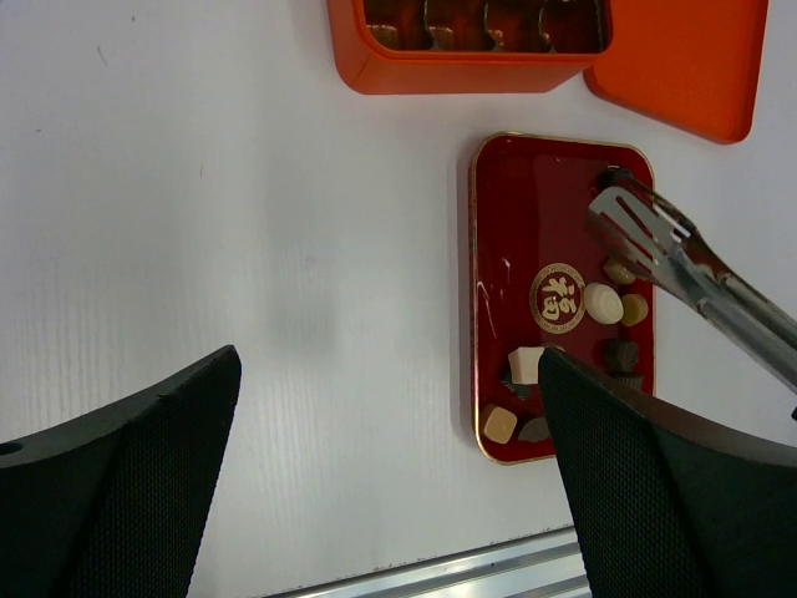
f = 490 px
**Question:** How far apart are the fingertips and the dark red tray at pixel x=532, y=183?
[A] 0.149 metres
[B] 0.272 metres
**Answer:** B

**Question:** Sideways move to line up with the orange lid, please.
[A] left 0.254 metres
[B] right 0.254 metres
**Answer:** B

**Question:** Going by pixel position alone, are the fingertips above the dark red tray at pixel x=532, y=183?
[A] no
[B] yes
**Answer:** A

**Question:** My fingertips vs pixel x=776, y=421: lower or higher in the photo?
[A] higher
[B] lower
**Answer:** A

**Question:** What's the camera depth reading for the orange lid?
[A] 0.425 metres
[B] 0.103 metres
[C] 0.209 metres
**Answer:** A

